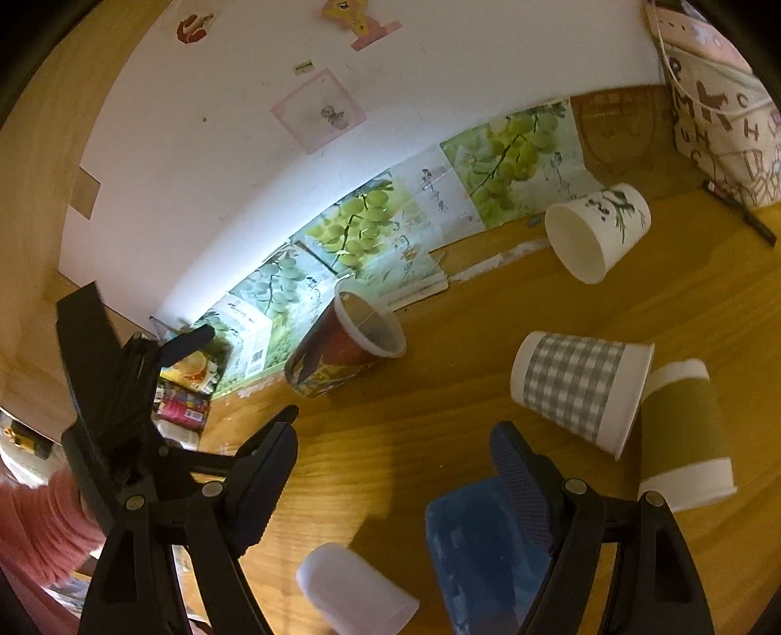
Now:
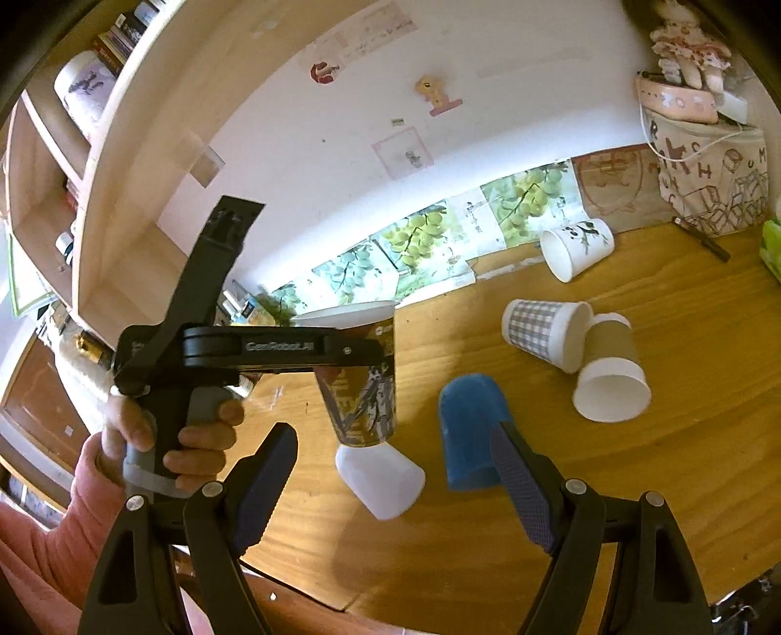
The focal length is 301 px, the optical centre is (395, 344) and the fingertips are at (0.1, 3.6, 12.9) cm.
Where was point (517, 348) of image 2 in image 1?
[536, 413]
